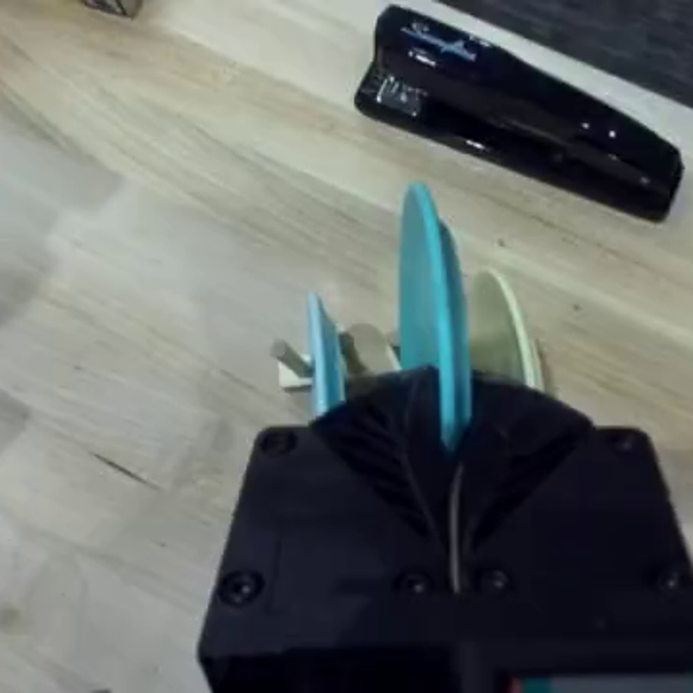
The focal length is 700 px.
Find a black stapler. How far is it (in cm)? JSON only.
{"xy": [520, 112], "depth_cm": 35.7}
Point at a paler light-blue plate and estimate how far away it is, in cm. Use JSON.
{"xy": [324, 357], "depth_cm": 25.1}
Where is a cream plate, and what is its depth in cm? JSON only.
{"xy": [509, 328], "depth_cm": 26.2}
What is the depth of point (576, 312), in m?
0.375
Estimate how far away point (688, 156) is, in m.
0.397
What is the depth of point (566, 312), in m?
0.375
